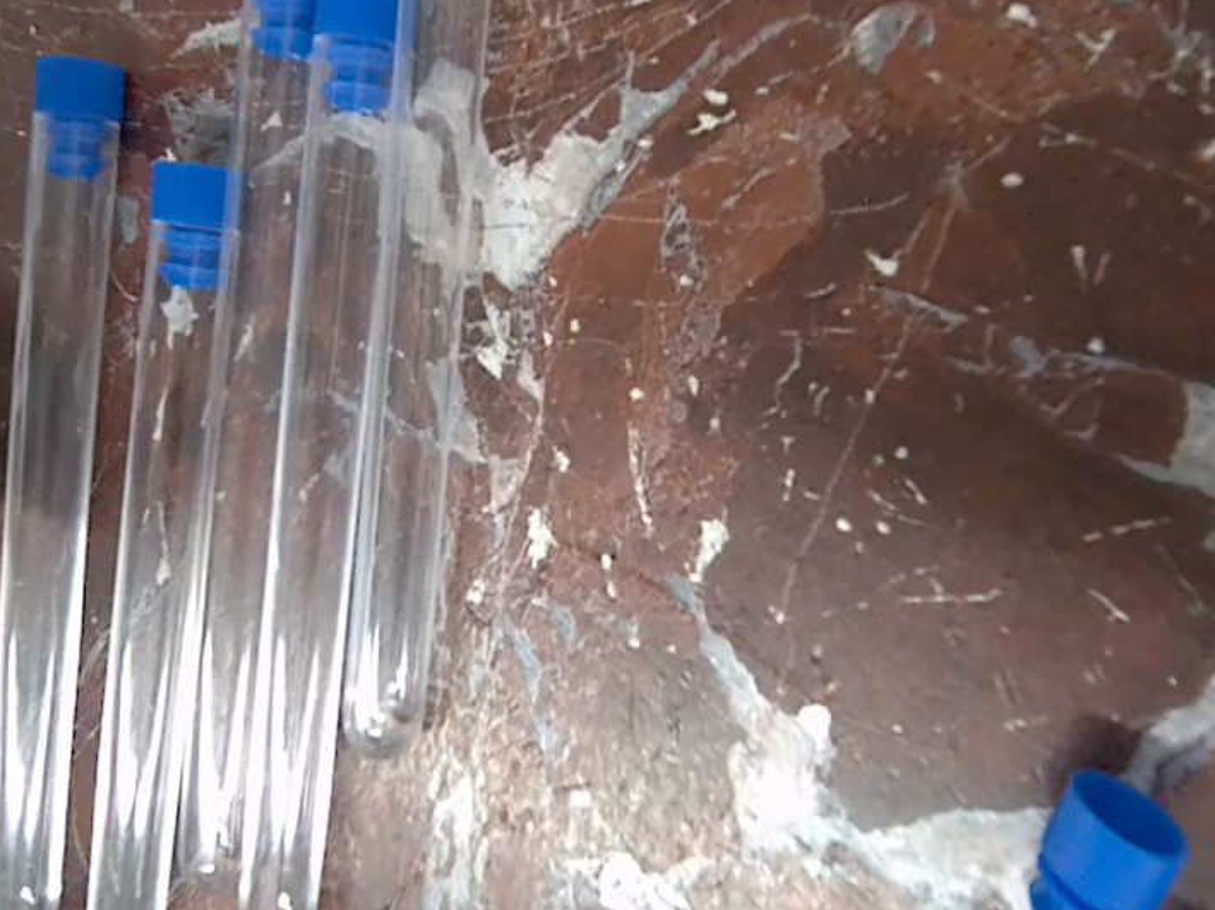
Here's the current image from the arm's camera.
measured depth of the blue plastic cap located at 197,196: 0.202 m
